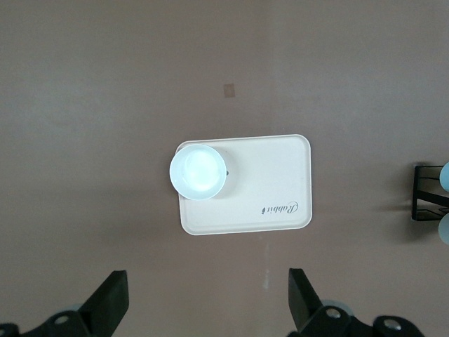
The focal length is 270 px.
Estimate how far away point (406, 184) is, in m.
0.63
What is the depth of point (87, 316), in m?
0.11
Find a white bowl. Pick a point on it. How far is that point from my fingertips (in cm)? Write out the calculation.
Where the fingertips would meet: at (209, 274), depth ≈ 16.4 cm
White bowl: at (197, 166), depth ≈ 60.5 cm
Ahead = object depth - fingertip depth = 60.5 - 16.4 = 44.1 cm
Right of the fingertips ≈ -5.4 cm
Down from the fingertips ≈ -7.3 cm
Distance = √(ahead² + right² + down²) = √(44.1² + (-5.4)² + (-7.3)²) = 45.0 cm
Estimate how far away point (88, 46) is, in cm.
58.9
